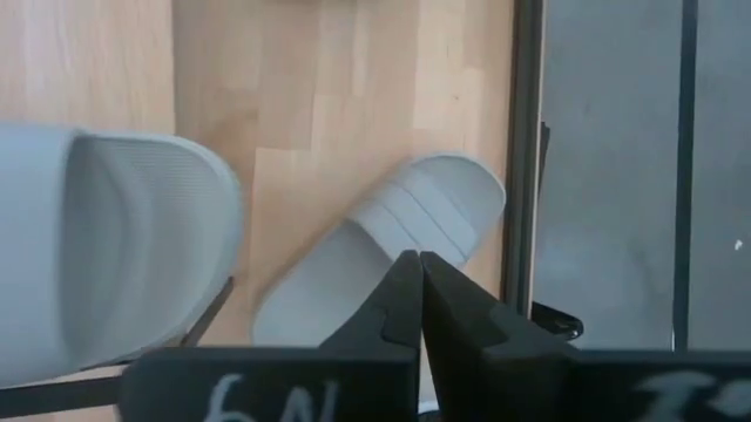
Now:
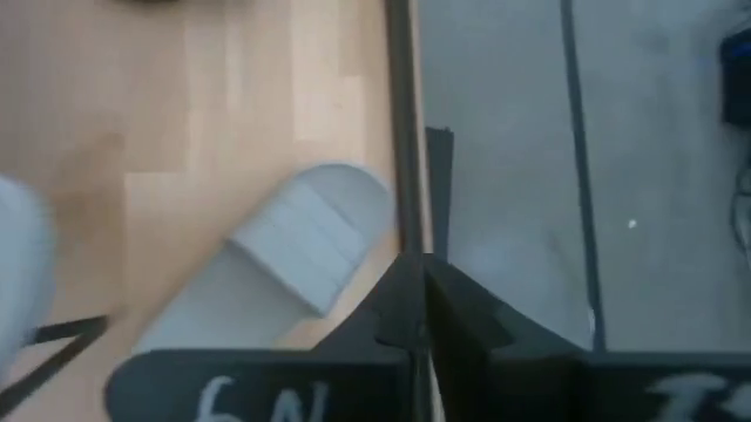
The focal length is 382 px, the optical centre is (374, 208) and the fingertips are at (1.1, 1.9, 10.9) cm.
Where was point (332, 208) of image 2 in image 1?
[449, 199]
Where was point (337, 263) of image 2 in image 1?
[450, 252]
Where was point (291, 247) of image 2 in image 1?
[407, 233]
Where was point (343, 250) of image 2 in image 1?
[455, 241]
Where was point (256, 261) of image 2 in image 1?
[372, 242]
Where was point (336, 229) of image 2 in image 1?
[451, 220]
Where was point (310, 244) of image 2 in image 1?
[425, 232]
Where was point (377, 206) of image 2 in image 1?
[489, 202]
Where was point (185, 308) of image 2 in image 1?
[302, 281]
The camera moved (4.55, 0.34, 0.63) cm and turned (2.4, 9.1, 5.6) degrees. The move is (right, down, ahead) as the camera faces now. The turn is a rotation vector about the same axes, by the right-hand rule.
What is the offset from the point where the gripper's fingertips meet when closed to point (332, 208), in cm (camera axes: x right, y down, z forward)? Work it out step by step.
Match in image 1: (449, 199)
Lens distortion: small
Without the rotation = (449, 199) rotated by (-2.4, -9.1, -5.6) degrees = (387, 211)
Disparity in x = 387 - 332 = 55 px
Pixels from centre = 387 - 374 = 13 px
Depth = (focal length * move right - pixels from centre * move ahead) / disparity = (382 * 4.55 - 13 * 0.63) / 55 = (1738.1 - 8.19) / 55 = 1729.91 / 55 = 31.5 cm
Right of the camera = (x - centre x) * depth / focal length = (332 - 374) * 31.5 / 382 = -3.5 cm
Down from the camera = (y - centre y) * depth / focal length = (208 - 208) * 31.5 / 382 = 0.0 cm
From the fingertips = (right, down, depth) - fingertips = (-3.5, 0.0, 31.5) - (1.1, 1.9, 10.9) = (-4.6, -1.9, 20.6) cm
Between the fingers? no
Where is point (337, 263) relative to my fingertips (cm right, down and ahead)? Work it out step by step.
Match in image 1: (450, 252)
Lens distortion: small
Without the rotation = (450, 252) rotated by (-2.4, -9.1, -5.6) degrees = (393, 263)
Disparity in x = 393 - 337 = 56 px
Pixels from centre = 393 - 374 = 19 px
Depth = (focal length * move right - pixels from centre * move ahead) / disparity = (382 * 4.55 - 19 * 0.63) / 56 = (1738.1 - 11.97) / 56 = 1726.13 / 56 = 30.8 cm
Right of the camera = (x - centre x) * depth / focal length = (337 - 374) * 30.8 / 382 = -3.0 cm
Down from the camera = (y - centre y) * depth / focal length = (263 - 208) * 30.8 / 382 = 4.4 cm
From the fingertips = (right, down, depth) - fingertips = (-3.0, 4.4, 30.8) - (1.1, 1.9, 10.9) = (-4.1, 2.5, 19.9) cm
Between the fingers? no
